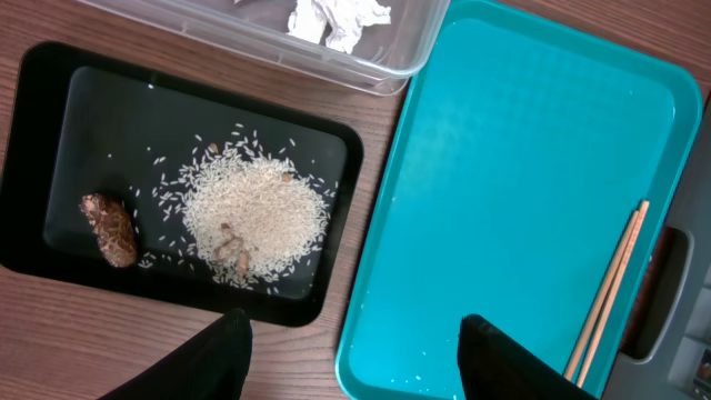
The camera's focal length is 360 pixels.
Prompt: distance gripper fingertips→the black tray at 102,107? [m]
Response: Around 0.331 meters.

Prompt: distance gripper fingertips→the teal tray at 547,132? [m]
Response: Around 0.350 meters.

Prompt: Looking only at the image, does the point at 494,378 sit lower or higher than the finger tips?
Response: Lower.

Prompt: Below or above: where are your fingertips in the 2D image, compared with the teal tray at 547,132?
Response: Below.

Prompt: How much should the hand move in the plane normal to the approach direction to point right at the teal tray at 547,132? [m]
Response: Right 0.194 meters, down 0.027 meters.

